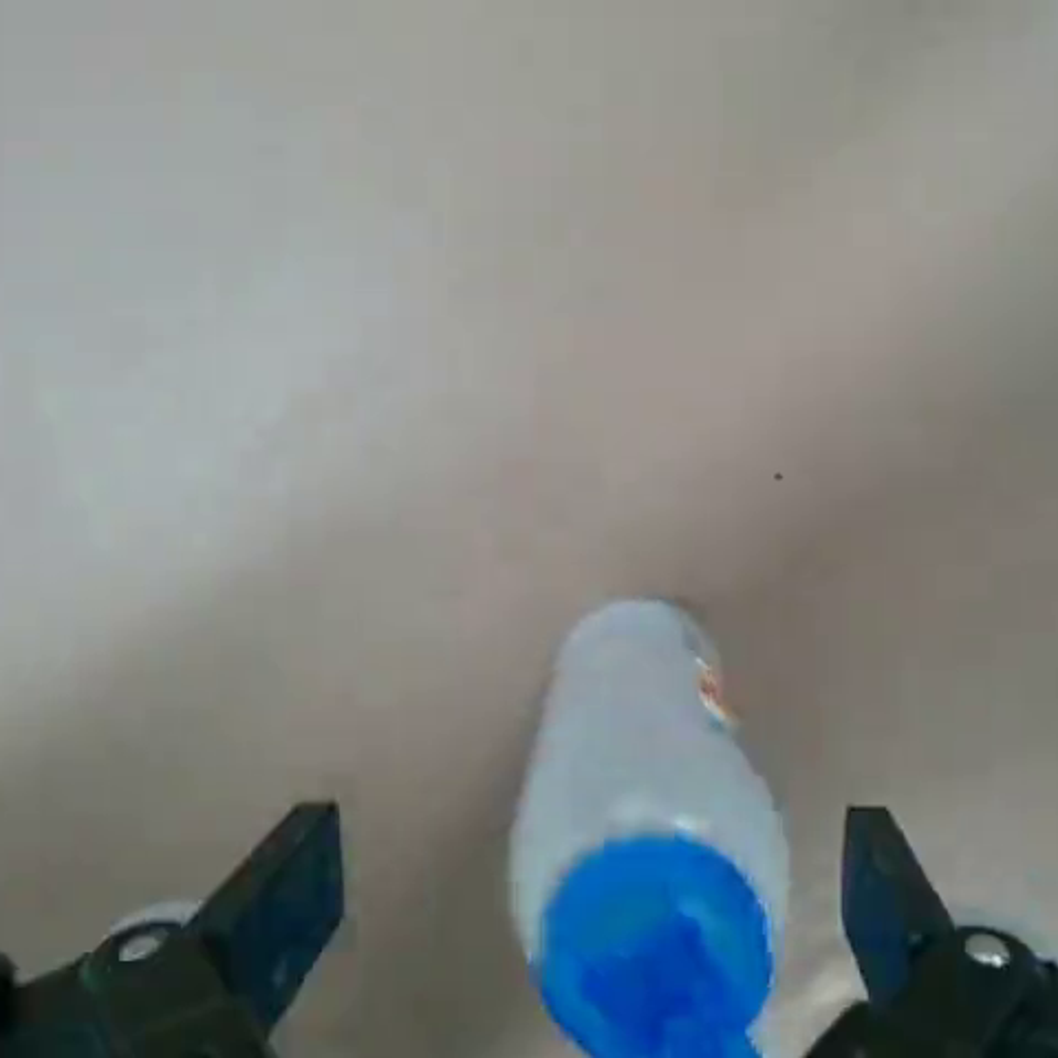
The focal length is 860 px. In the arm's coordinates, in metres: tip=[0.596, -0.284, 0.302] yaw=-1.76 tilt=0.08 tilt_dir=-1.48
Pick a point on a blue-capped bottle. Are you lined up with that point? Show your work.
Blue-capped bottle: at (651, 860)
Going straight down, the gripper lands at: (594, 577)
Gap right in the picture: about 0.013 m
Gap up in the picture: about -0.030 m
Picture right, in the arm's axes = (cos(yaw), sin(yaw)) = (cos(-1.76), sin(-1.76)) = (-0.188, -0.982)
Picture up, in the arm's axes = (-sin(yaw), cos(yaw)) = (0.982, -0.188)
Move = gap right * picture right + gap up * picture up = 0.013 * (-0.188, -0.982) + (-0.030) * (0.982, -0.188) = (-0.032, -0.007) m
New position = tip + move = (0.596, -0.284) + (-0.032, -0.007) = (0.564, -0.291) m
Distance to move = sqrt((-0.032)^2 + (-0.007)^2) = 0.033 m
Lined up (within 0.02 m)? 0.033 >= 0.02, so no
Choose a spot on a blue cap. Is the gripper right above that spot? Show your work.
Blue cap: at (651, 968)
Going straight down, the gripper lands at: (594, 577)
Gap right in the picture: about 0.012 m
Gap up in the picture: about -0.046 m
Picture right, in the arm's axes = (cos(yaw), sin(yaw)) = (cos(-1.76), sin(-1.76)) = (-0.188, -0.982)
Picture up, in the arm's axes = (-sin(yaw), cos(yaw)) = (0.982, -0.188)
Move = gap right * picture right + gap up * picture up = 0.012 * (-0.188, -0.982) + (-0.046) * (0.982, -0.188) = (-0.047, -0.003) m
New position = tip + move = (0.596, -0.284) + (-0.047, -0.003) = (0.549, -0.287) m
Distance to move = sqrt((-0.047)^2 + (-0.003)^2) = 0.047 m
Lined up (within 0.02 m)? 0.047 >= 0.02, so no
